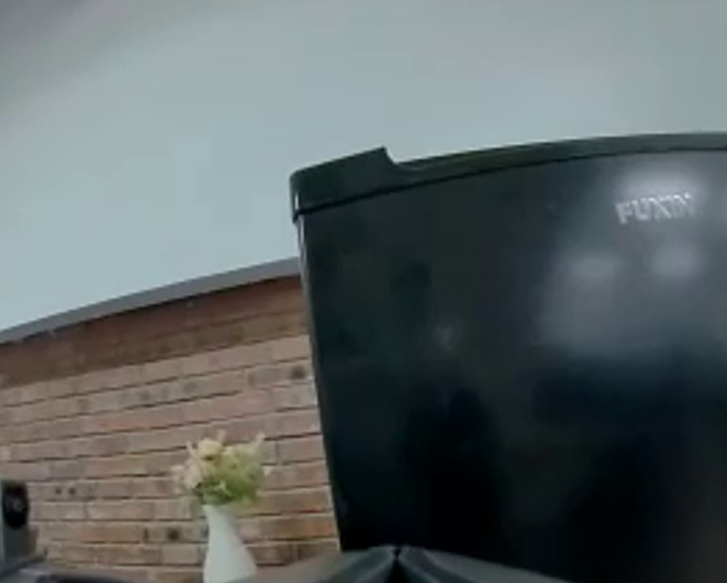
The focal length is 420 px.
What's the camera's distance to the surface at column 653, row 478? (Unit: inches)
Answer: 7.0 inches.
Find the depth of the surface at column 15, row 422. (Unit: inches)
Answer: The camera is 43.2 inches from the surface at column 15, row 422.
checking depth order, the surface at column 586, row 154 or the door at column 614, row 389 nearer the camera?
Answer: It's the door at column 614, row 389.
